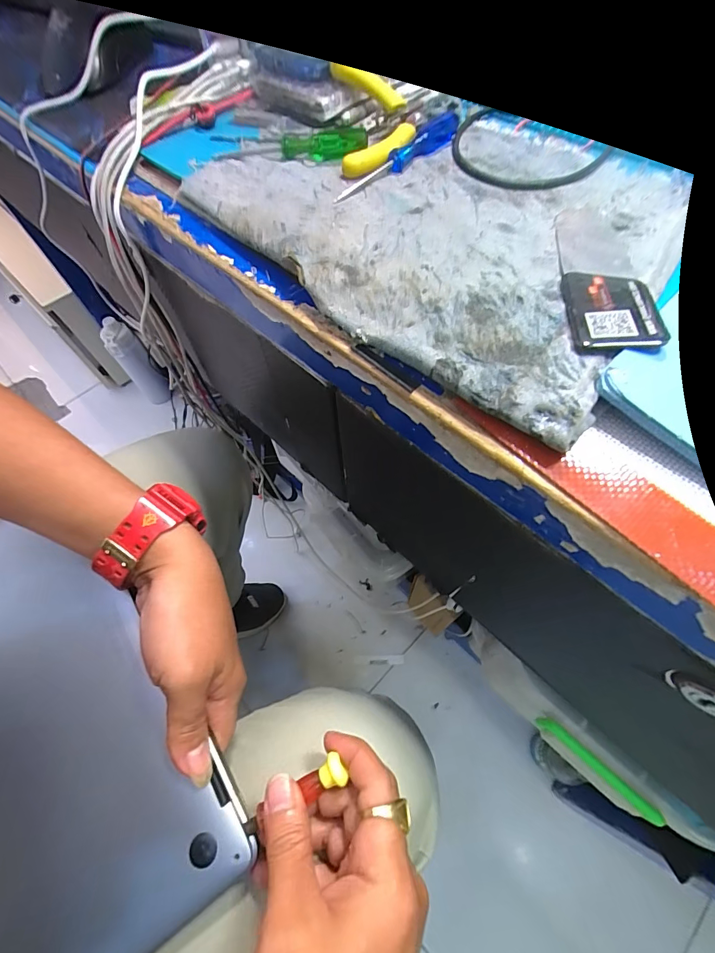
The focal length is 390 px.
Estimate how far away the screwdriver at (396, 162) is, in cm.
26.3
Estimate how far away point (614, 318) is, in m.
0.17
